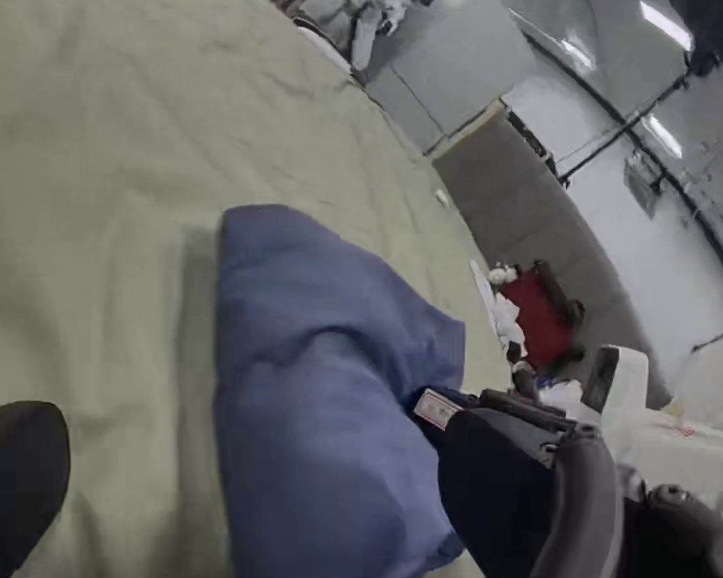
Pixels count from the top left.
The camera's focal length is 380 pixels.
The surface at (66, 23) sits 138 mm from the camera.
Measured from the camera, the surface at (497, 23) is 2714 mm away.
The camera sees the surface at (461, 26) at a depth of 2711 mm.
